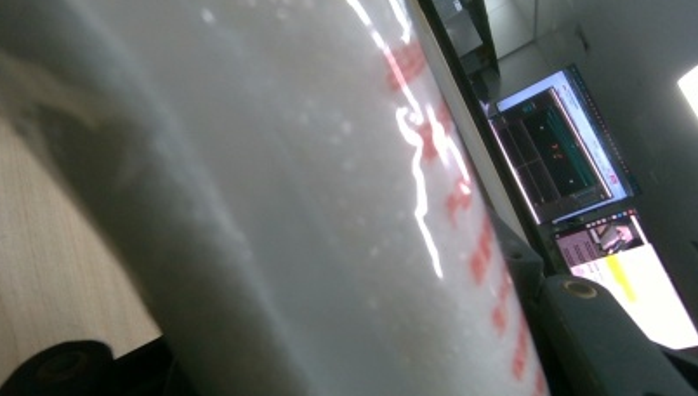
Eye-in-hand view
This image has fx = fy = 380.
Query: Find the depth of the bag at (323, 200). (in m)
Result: About 0.06m.
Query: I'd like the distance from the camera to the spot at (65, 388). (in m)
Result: It's 0.06m away.
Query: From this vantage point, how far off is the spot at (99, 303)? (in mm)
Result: Depth: 160mm.
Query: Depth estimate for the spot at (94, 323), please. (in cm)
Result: 16cm from the camera.
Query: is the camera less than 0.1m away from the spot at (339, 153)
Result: Yes
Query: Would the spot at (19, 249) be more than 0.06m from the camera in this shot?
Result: Yes
